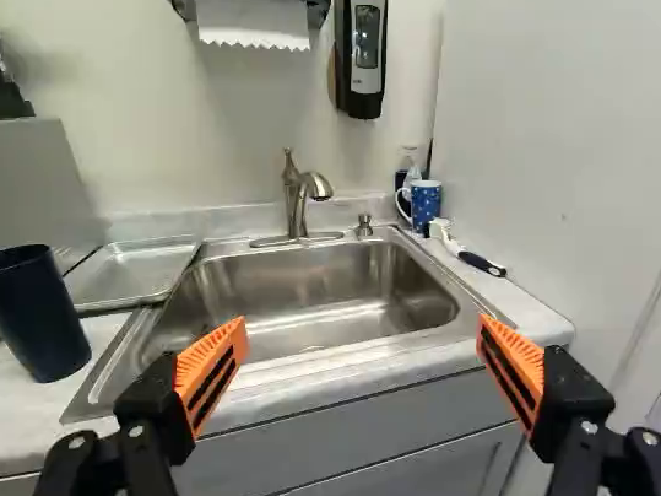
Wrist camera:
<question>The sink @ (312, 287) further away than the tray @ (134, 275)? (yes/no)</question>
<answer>yes</answer>
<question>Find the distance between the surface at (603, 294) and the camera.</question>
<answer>~15.3 inches</answer>
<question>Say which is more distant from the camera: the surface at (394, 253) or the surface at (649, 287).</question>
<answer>the surface at (394, 253)</answer>
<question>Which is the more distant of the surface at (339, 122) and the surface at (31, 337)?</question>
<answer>the surface at (339, 122)</answer>
